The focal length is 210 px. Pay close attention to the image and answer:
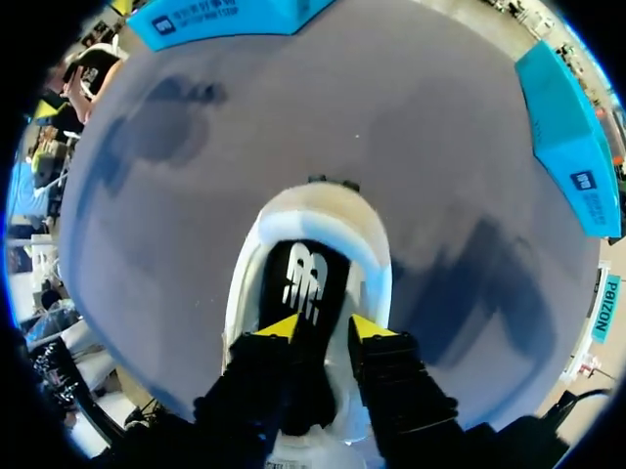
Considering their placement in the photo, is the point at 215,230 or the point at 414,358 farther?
the point at 215,230

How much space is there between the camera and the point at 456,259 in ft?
0.596

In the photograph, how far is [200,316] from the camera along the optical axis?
7.17 inches

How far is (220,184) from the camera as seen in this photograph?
179mm

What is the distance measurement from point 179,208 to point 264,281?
143mm

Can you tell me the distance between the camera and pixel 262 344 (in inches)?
3.19

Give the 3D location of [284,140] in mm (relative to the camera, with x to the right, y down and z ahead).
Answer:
(-41, -96, 178)

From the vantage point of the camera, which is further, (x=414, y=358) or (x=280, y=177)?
(x=280, y=177)

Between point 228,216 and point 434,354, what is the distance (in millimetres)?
265

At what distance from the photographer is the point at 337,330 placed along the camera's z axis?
131 mm

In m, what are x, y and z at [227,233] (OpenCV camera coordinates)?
(-0.094, -0.007, 0.180)

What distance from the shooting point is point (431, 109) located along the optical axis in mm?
178

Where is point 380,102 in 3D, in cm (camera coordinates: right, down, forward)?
(5.7, -14.7, 17.7)

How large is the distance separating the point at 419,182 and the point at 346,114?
9.8cm

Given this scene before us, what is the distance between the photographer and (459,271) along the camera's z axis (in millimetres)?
182

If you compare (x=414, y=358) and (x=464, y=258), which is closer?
(x=414, y=358)

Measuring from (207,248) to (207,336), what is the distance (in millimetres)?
100

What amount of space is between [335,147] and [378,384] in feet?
0.602

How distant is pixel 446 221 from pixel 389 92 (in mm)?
153

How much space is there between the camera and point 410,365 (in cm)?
6.8

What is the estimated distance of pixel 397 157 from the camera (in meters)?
0.179
